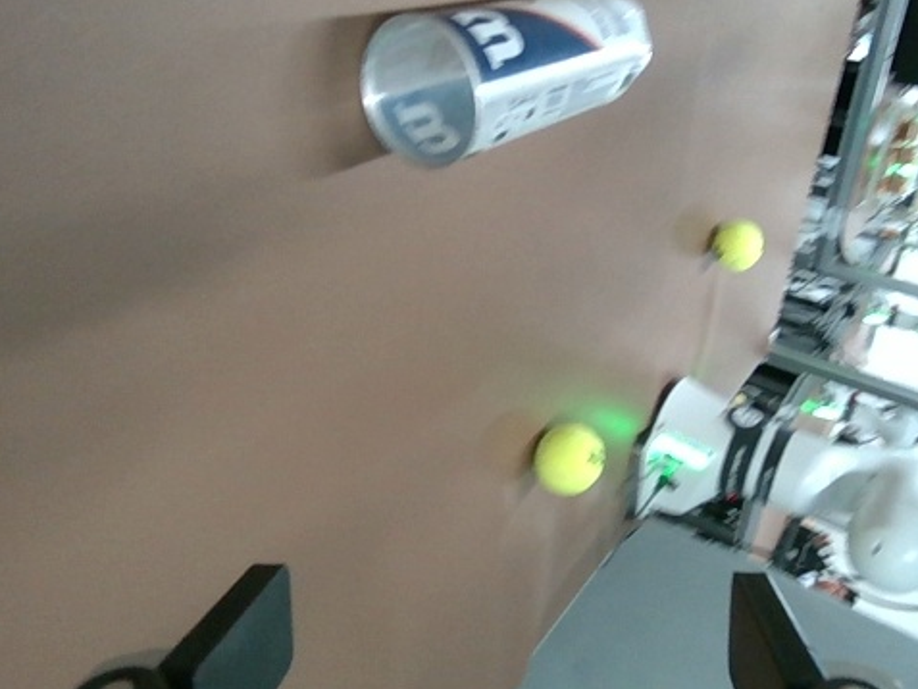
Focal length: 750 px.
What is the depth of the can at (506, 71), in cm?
38.9
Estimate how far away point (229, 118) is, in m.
0.328
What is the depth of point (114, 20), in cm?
27.3
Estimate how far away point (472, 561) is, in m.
0.687
